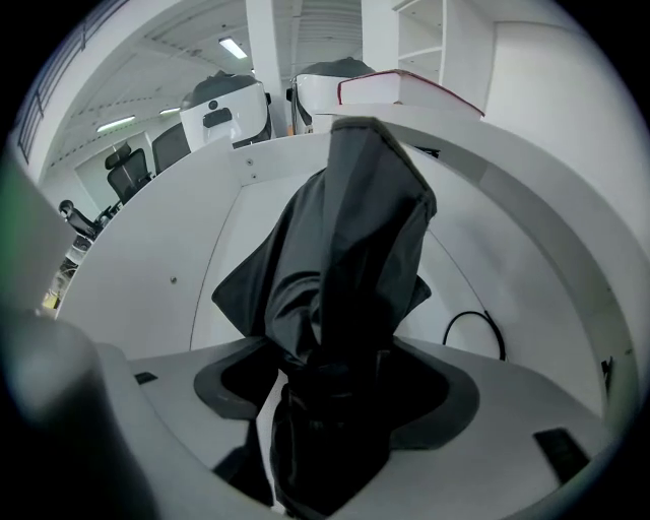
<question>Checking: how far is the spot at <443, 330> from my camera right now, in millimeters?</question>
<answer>109</answer>
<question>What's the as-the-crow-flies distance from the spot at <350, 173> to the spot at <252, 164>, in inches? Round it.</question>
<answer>11</answer>
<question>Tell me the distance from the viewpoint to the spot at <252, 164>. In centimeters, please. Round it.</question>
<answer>25</answer>
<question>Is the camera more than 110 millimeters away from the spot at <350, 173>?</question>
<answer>No.</answer>
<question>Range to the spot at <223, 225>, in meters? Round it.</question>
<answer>0.20</answer>
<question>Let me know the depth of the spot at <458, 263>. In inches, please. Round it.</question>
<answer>5</answer>
